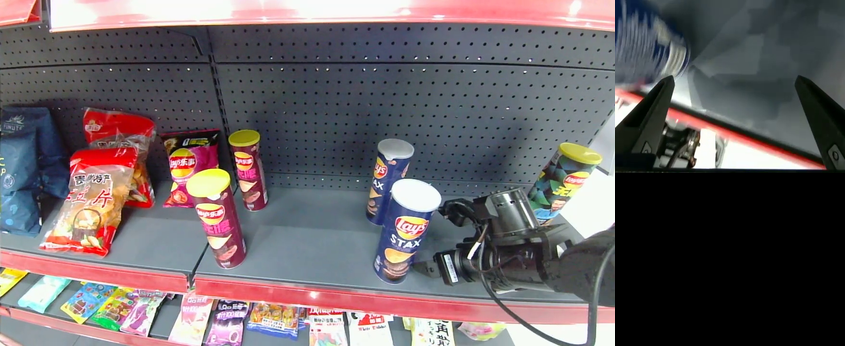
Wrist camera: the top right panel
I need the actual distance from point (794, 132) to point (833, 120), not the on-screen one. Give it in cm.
~9.0 centimetres
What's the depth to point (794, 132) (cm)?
~17.0 centimetres
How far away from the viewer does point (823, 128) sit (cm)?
~9.4 centimetres
